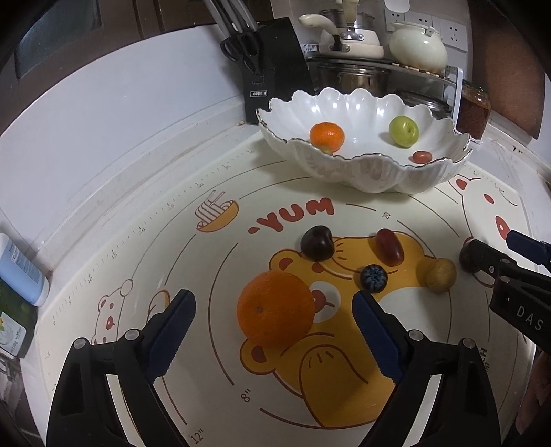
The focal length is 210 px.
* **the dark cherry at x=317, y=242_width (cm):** 2.6
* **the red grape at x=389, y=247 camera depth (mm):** 148
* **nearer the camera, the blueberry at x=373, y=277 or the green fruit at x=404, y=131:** blueberry
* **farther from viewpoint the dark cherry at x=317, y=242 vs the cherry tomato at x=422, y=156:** cherry tomato
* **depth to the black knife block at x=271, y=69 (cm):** 29.6
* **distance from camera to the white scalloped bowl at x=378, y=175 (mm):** 149
